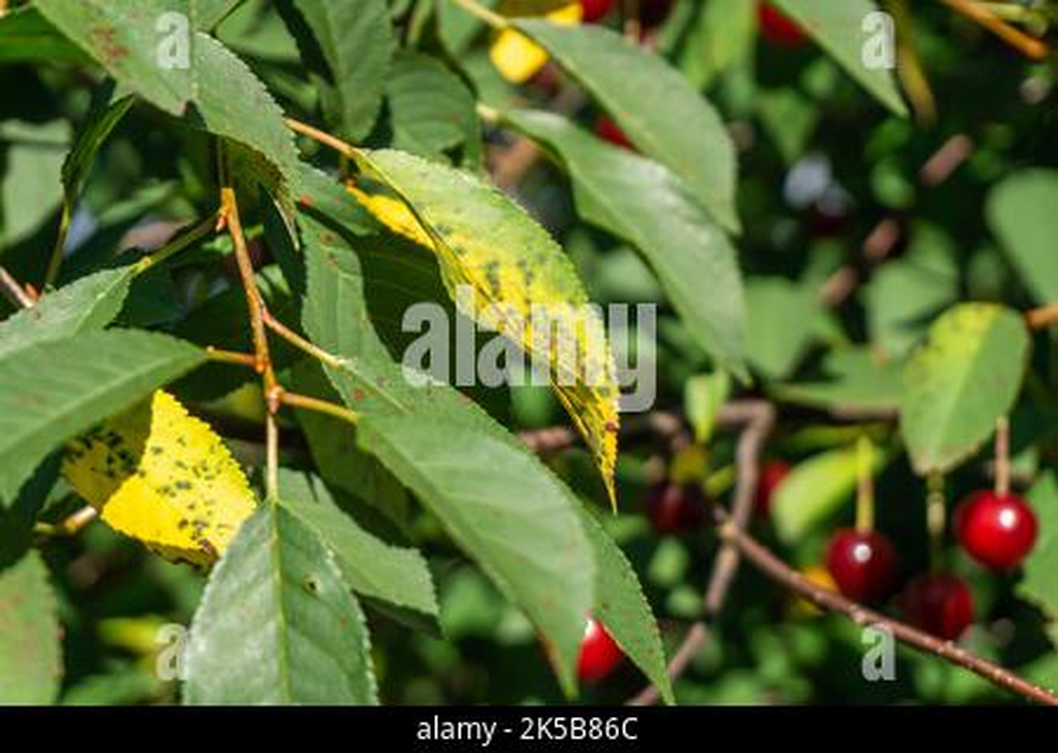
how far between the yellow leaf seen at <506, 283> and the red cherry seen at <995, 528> 10.3 in
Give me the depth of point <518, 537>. 13.9 in
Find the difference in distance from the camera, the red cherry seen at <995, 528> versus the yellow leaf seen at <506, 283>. 9.0 in
